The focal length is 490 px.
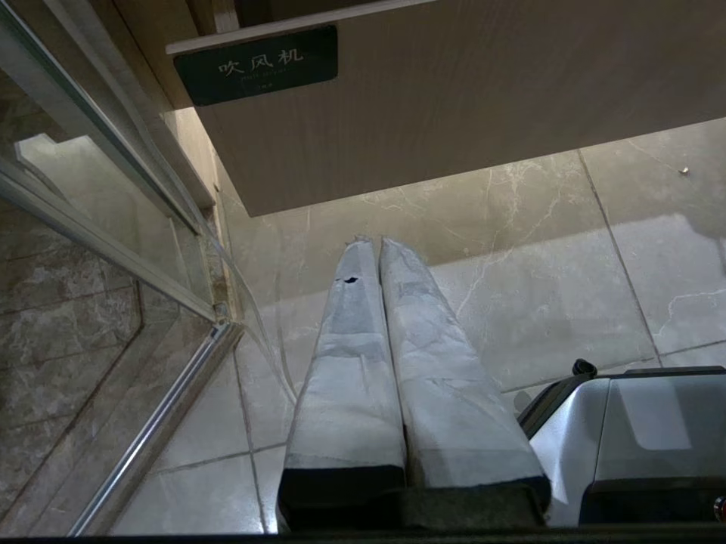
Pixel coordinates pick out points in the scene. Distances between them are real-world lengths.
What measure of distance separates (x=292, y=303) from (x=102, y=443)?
27.7cm

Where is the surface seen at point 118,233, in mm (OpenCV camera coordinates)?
(-184, -29, 352)

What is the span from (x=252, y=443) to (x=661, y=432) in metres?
0.422

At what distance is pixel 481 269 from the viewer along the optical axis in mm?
644

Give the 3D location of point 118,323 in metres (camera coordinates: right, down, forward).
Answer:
(-0.306, 0.064, 0.583)

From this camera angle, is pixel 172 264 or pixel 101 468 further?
pixel 101 468

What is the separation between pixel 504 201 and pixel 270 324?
0.355 m

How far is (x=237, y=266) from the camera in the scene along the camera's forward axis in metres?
0.634

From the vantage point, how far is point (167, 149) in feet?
1.563

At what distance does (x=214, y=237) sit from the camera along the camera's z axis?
612 millimetres

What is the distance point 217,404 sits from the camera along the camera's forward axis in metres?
0.582

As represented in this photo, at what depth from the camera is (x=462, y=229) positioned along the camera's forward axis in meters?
0.658

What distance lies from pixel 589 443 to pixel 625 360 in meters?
0.244

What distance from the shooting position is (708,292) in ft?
2.132

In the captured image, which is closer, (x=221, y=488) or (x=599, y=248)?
(x=221, y=488)

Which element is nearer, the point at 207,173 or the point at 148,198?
the point at 148,198

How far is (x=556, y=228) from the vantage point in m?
0.663
